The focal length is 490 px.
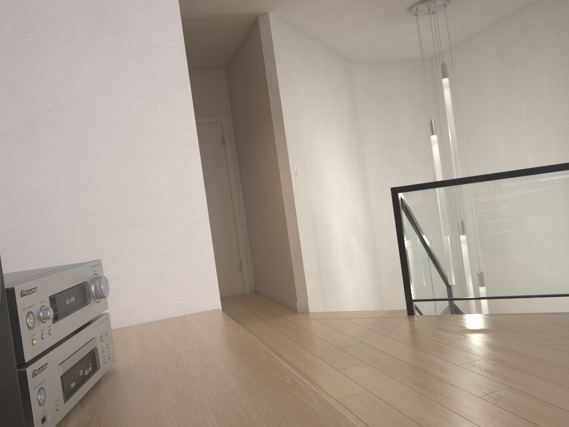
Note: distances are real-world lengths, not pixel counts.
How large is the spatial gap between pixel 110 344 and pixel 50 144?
51 centimetres

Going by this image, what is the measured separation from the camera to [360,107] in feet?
21.1

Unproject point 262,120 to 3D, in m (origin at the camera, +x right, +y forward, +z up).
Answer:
(-0.21, 4.73, 0.89)

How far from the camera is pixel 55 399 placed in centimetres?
57

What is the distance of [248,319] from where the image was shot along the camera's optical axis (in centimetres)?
447

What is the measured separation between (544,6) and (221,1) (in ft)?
10.8

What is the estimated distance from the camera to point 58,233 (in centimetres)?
107

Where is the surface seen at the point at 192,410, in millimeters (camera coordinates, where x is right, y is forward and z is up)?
(-106, 568, -227)

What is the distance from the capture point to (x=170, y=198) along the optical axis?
1147mm

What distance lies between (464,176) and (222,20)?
148 inches

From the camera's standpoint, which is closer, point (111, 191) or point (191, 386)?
point (191, 386)

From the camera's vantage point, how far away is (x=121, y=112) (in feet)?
3.67

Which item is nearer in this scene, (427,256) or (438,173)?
(427,256)

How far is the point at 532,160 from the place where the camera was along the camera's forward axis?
5.38 metres

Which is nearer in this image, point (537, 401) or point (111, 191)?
point (111, 191)

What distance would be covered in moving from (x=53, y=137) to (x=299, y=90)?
3913 mm

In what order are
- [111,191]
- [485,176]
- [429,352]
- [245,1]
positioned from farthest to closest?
1. [245,1]
2. [485,176]
3. [429,352]
4. [111,191]

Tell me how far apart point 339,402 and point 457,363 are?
28.9 inches

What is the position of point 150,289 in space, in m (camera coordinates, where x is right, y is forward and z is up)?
(-0.31, 1.13, -0.17)

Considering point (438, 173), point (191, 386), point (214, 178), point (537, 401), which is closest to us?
point (191, 386)

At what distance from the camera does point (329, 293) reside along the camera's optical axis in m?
4.86

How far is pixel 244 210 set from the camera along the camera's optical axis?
5899 millimetres

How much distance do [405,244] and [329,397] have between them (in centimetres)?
167
